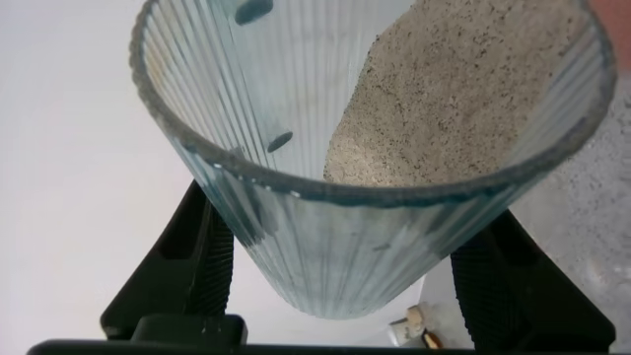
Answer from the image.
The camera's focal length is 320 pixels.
Query: the depth at the surface at (x=556, y=200)? No need to be exact.
Result: 26 centimetres.
Query: Say which is nearer to the lens: the surface at (x=21, y=261) or the surface at (x=568, y=243).
Result: The surface at (x=568, y=243).
Query: distance camera the surface at (x=235, y=333)
No need to be exact.
Result: 6 centimetres.
Query: Checking: how far is the surface at (x=556, y=200) from the surface at (x=568, y=243)? No need to be exact.
Result: 4 centimetres.
Query: What is the distance between the camera and the surface at (x=490, y=298)? No need to be exact.
Result: 8 centimetres.
